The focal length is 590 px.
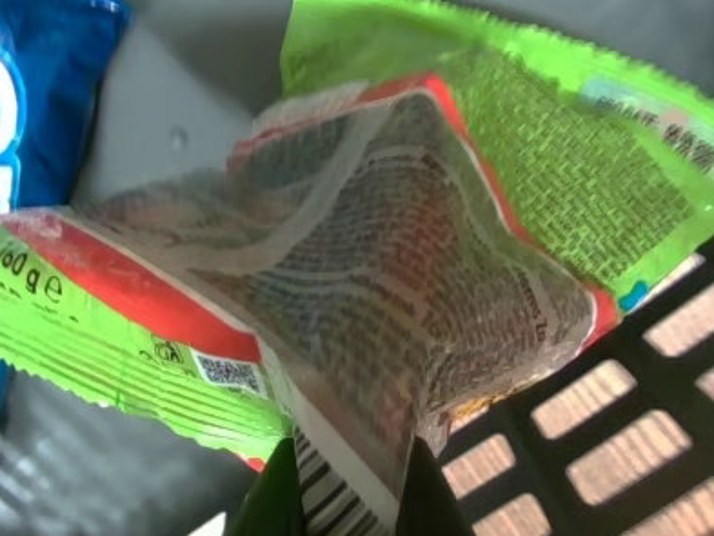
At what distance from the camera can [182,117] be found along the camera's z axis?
199 mm

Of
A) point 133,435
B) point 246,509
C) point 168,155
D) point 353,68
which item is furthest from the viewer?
point 133,435

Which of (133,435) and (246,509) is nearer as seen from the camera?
(246,509)

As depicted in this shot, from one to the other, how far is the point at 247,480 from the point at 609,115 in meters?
0.189

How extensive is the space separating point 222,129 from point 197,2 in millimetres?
41

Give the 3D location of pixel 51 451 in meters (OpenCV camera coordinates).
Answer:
(-0.123, 0.074, 0.234)

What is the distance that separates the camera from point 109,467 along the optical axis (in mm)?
237

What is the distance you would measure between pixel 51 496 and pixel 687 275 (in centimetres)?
25.1

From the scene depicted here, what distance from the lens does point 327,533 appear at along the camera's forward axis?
7.2 centimetres

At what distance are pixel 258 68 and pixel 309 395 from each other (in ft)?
0.473

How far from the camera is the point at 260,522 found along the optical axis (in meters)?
0.067

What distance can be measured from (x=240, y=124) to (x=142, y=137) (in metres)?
0.034

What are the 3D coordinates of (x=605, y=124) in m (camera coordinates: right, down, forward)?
(0.076, -0.044, 0.181)

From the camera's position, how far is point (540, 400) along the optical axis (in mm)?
175

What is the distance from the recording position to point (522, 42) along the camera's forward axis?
0.190m

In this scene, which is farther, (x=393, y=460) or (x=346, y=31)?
(x=346, y=31)

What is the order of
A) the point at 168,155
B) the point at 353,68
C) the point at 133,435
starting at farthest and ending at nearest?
the point at 133,435, the point at 168,155, the point at 353,68

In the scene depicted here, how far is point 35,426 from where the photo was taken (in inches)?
9.09

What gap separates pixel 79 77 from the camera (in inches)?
7.15

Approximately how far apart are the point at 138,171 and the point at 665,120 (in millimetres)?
175

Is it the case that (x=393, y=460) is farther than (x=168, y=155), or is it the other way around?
(x=168, y=155)

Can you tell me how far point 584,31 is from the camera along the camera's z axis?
7.56 inches

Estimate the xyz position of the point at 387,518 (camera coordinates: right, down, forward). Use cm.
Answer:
(0.4, 2.9, 6.9)
